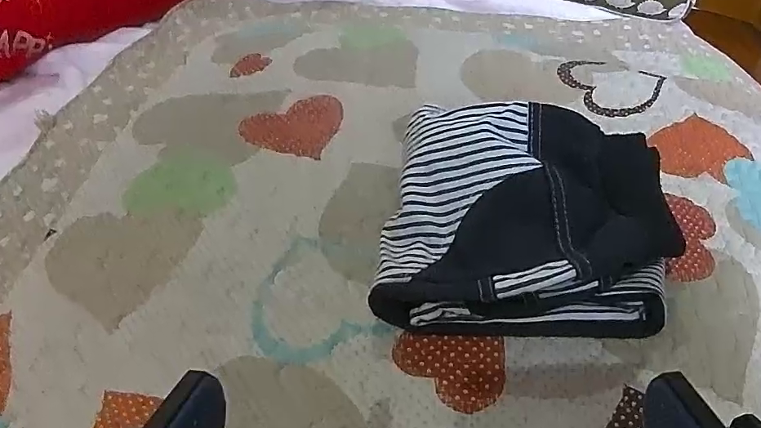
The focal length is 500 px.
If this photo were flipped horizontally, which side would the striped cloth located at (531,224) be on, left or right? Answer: left
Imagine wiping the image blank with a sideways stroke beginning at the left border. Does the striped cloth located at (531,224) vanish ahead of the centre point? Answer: no
